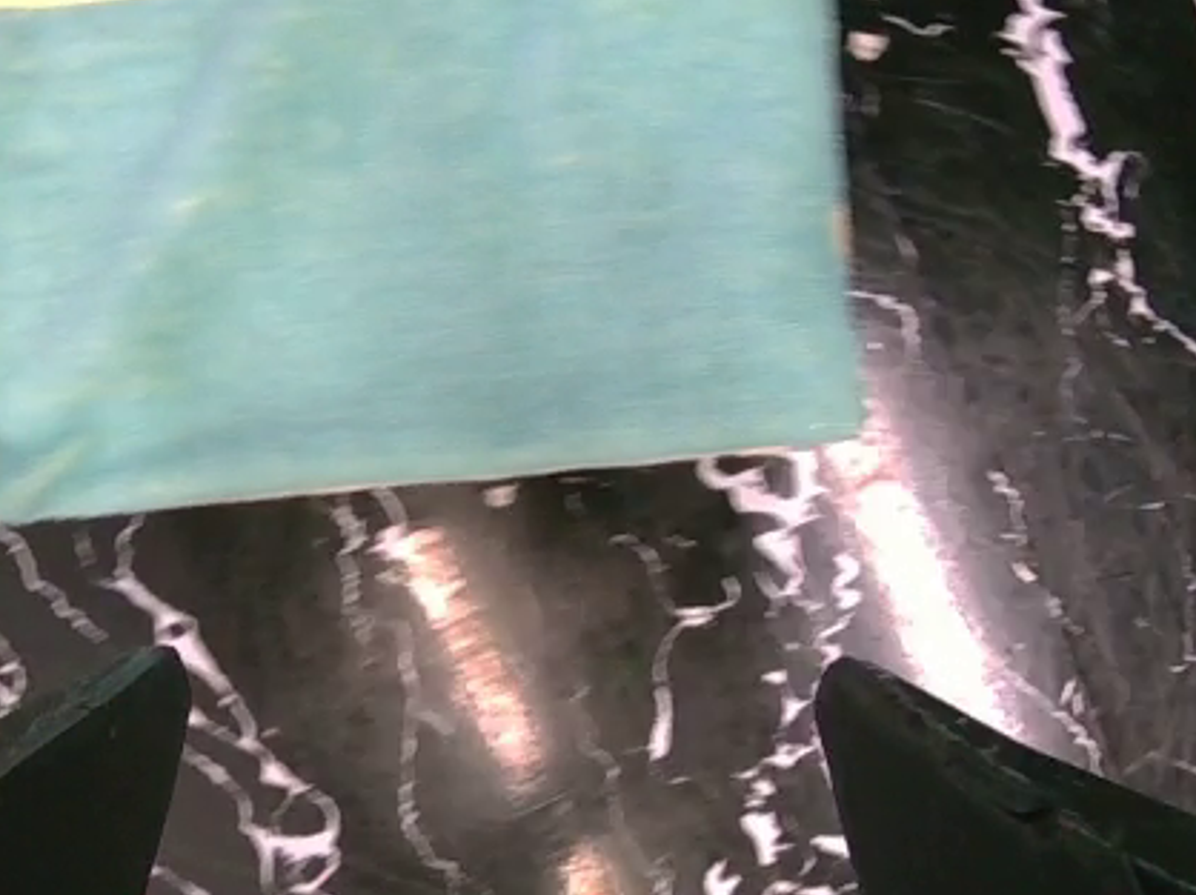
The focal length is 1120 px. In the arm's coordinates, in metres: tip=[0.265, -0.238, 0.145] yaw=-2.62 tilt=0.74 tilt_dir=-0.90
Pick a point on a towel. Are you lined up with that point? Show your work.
Towel: at (450, 187)
Spot straight below the gripper: (578, 554)
Error right in the image ≈ -0.029 m
Error up in the image ≈ 0.087 m
Image right, in the arm's axes = (cos(yaw), sin(yaw)) = (cos(-2.62), sin(-2.62)) = (-0.867, -0.498)
Image up, in the arm's axes = (-sin(yaw), cos(yaw)) = (0.498, -0.867)
Move = error right × image right + error up × image up = -0.029 × (-0.867, -0.498) + 0.087 × (0.498, -0.867) = (0.068, -0.061) m
Goal = tip + move = (0.265, -0.238) + (0.068, -0.061) = (0.333, -0.299) m
Length of the move = √(0.068² + (-0.061)²) = 0.091 m
Lined up (within 0.02 m)? 0.091 ≥ 0.02, so no
